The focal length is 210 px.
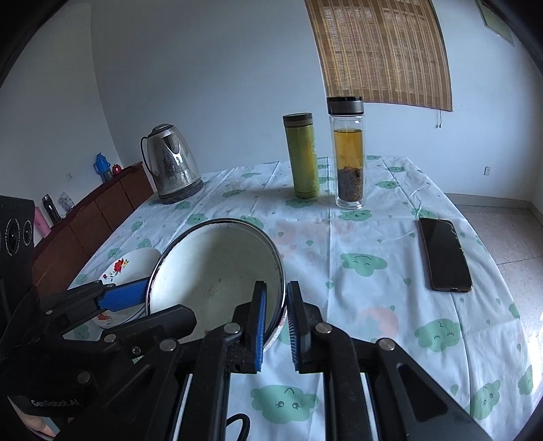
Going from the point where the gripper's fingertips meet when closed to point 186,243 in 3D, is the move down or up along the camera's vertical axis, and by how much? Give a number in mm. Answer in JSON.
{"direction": "up", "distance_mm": 28}

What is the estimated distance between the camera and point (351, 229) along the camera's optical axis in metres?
0.345

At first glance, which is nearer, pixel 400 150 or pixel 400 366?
pixel 400 366

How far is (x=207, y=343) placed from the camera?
0.068m

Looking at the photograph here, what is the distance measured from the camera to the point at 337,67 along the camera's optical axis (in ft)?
3.952

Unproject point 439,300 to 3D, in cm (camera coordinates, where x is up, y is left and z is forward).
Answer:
(-8.8, -21.8, 19.8)

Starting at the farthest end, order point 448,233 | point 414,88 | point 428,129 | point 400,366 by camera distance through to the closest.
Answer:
point 428,129 → point 414,88 → point 448,233 → point 400,366

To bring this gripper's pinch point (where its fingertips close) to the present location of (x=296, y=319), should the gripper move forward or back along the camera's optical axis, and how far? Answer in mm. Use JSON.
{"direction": "back", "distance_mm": 44}

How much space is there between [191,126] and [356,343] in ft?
6.996

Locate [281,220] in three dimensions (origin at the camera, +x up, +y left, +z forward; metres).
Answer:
(0.025, -0.014, 0.404)

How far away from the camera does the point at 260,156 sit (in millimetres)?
1797

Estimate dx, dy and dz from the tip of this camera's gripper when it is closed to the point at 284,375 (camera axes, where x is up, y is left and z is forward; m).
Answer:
(-0.111, -0.010, 0.051)

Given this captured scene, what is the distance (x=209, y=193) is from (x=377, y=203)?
458 millimetres

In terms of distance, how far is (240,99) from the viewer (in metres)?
1.493

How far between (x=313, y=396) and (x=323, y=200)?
14.80 inches

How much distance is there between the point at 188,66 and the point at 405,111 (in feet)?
6.328

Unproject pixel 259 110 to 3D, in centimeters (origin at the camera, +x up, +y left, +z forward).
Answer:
(103.1, 12.3, 153.1)

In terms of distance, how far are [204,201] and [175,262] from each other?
0.427 meters

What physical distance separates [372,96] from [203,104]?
4.811 feet

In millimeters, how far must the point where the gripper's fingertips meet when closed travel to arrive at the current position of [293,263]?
182

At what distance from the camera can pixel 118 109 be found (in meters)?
1.648

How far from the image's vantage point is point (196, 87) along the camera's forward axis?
1.453 m

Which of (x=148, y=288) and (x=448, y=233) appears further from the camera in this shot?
(x=448, y=233)

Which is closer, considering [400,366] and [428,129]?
[400,366]

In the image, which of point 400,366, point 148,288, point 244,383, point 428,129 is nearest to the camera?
point 400,366

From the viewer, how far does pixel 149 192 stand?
7.448 feet

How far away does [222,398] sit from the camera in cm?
4.7
